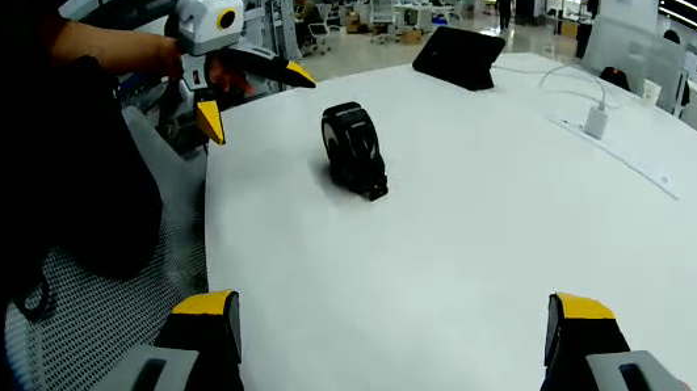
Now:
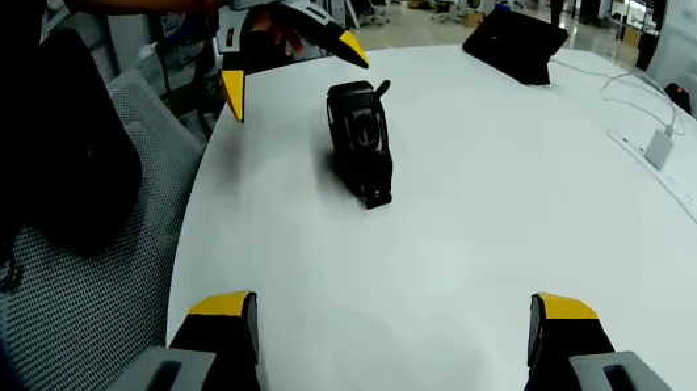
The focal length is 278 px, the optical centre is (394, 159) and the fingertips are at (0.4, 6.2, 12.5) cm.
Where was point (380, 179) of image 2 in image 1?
[376, 176]
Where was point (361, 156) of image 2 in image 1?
[360, 161]
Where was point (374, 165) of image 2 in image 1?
[370, 167]
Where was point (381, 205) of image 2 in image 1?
[381, 196]
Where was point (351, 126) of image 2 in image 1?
[351, 137]
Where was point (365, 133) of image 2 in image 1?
[365, 141]
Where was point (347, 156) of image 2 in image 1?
[349, 162]
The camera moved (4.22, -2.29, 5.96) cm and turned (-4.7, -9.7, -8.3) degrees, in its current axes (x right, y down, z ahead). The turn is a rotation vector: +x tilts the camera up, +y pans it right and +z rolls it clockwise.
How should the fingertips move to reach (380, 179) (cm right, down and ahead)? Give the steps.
In image 1: (376, 176)
Lens distortion: small
Without the rotation = (376, 176) rotated by (4.7, 9.7, 8.3) degrees = (422, 154)
Disparity in x = 422 − 380 = 42 px
Pixels from centre = 422 − 394 = 28 px
Depth = (focal length × move right − pixels from centre × move ahead) / disparity = (278 × 4.22 − 28 × 5.96) / 42 = (1173.16 − 166.88) / 42 = 1006.28 / 42 = 24.0 cm
Right of the camera = (x − centre x) × depth / focal length = (380 − 394) × 24.0 / 278 = -1.2 cm
Down from the camera = (y − centre y) × depth / focal length = (179 − 159) × 24.0 / 278 = 1.7 cm
From the fingertips = (right, down, depth) − fingertips = (-1.2, 1.7, 24.0) − (0.4, 6.2, 12.5) = (-1.6, -4.5, 11.5) cm
Is that point where the fingertips would close? no
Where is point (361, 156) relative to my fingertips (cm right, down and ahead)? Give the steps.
In image 1: (360, 161)
Lens distortion: small
Without the rotation = (360, 161) rotated by (4.7, 9.7, 8.3) degrees = (409, 137)
Disparity in x = 409 − 361 = 48 px
Pixels from centre = 409 − 394 = 15 px
Depth = (focal length × move right − pixels from centre × move ahead) / disparity = (278 × 4.22 − 15 × 5.96) / 48 = (1173.16 − 89.4) / 48 = 1083.76 / 48 = 22.6 cm
Right of the camera = (x − centre x) × depth / focal length = (361 − 394) × 22.6 / 278 = -2.7 cm
Down from the camera = (y − centre y) × depth / focal length = (156 − 159) × 22.6 / 278 = -0.2 cm
From the fingertips = (right, down, depth) − fingertips = (-2.7, -0.2, 22.6) − (0.4, 6.2, 12.5) = (-3.1, -6.4, 10.1) cm
Is that point where the fingertips would close? no
